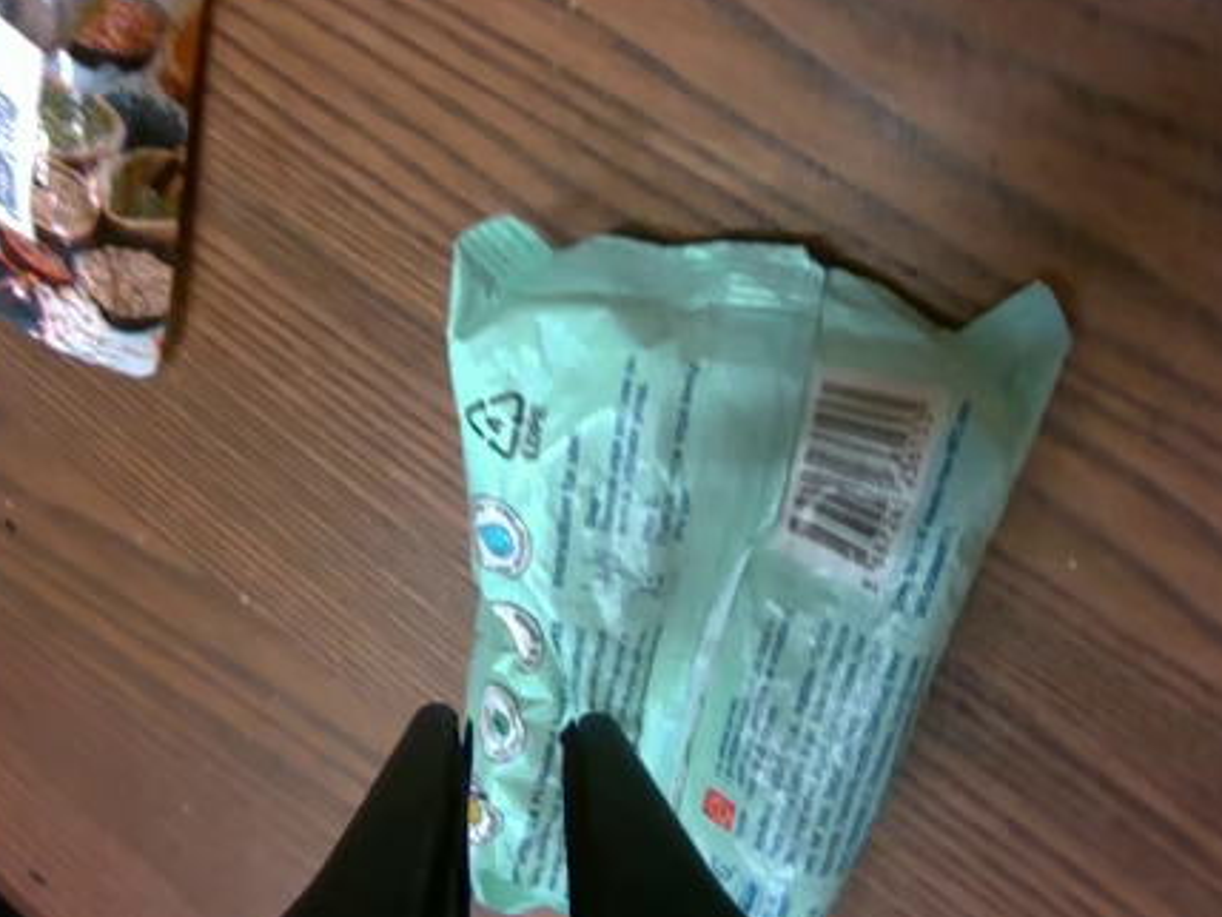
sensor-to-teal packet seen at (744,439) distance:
12.2 cm.
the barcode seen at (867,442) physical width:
1.5 cm.
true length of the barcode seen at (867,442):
2.4 cm.
